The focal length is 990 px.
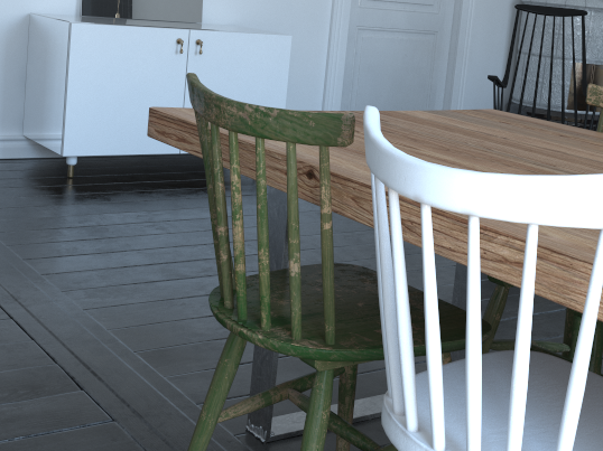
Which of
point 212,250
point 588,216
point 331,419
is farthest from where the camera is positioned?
point 212,250

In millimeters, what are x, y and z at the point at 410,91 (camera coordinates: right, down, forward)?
(715, -878, 6401)

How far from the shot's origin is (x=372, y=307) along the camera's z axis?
70.7 inches

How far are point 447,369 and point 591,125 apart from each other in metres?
3.66

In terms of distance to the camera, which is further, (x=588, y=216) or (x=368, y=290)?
(x=368, y=290)

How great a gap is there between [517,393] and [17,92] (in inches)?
163

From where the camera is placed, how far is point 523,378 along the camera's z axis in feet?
3.77

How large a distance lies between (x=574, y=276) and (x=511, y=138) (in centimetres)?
102

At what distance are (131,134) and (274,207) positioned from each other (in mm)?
2656

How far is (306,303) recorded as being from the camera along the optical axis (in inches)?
70.0

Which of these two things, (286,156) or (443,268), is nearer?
(286,156)

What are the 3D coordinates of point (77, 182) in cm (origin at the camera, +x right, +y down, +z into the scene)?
(-103, -20, 454)

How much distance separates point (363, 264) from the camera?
145 inches

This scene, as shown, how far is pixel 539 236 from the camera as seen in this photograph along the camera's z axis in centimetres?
124

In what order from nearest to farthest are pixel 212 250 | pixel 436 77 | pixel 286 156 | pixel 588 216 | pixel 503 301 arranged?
pixel 588 216
pixel 286 156
pixel 503 301
pixel 212 250
pixel 436 77

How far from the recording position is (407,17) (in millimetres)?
6228

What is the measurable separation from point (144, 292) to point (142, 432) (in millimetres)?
955

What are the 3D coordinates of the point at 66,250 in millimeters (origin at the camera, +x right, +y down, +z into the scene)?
(-824, 84, 3495)

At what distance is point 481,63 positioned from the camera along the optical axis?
21.7ft

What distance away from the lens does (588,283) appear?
3.77ft

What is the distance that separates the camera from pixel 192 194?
14.9 ft

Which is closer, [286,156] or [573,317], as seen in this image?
[286,156]

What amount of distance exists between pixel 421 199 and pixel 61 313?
75.7 inches
